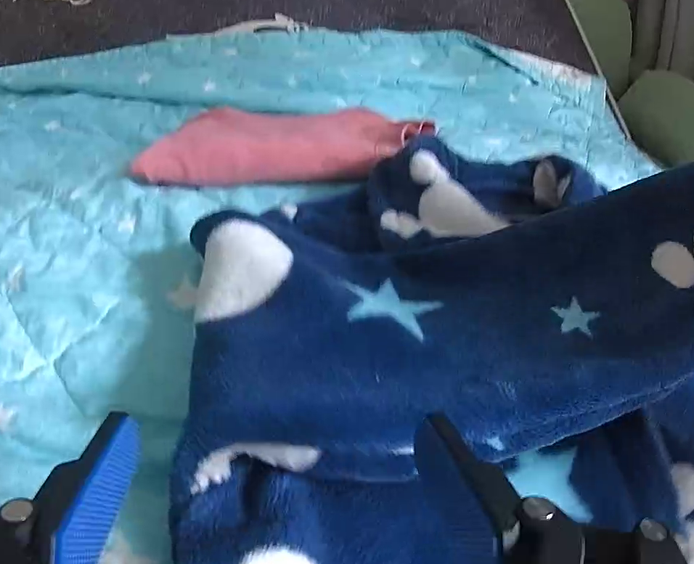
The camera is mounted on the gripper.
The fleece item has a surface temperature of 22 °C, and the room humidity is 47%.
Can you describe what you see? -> A fuzzy patterned fleece item lies in front of my gripper on a turquoise quilted cover, with a folded pink cloth item behind it.
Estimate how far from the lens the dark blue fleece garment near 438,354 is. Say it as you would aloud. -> Nineteen centimetres.
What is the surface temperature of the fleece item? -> The fleece item's surface temperature is 22 °C.
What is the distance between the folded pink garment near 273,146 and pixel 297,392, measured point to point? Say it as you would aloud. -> Twenty-five centimetres.
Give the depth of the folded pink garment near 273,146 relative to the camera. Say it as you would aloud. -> Thirty-six centimetres.
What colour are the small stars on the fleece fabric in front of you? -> The stars on the fleece are light blue.
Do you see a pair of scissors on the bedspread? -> No, there are no scissors.
